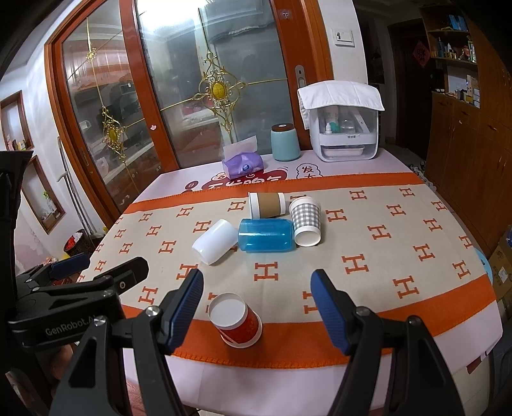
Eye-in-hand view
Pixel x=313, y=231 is 5 cm above the table.
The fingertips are 20 cm off the table.
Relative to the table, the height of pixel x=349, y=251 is 0 cm.
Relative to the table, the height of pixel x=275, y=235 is 4 cm.
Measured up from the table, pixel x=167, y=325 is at 23 cm.
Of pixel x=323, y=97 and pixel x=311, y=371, pixel x=311, y=371 is lower.
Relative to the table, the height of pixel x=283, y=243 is 3 cm.
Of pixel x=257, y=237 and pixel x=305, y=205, pixel x=257, y=237 is lower.
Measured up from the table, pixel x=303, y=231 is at 5 cm.
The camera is 31 cm above the table.
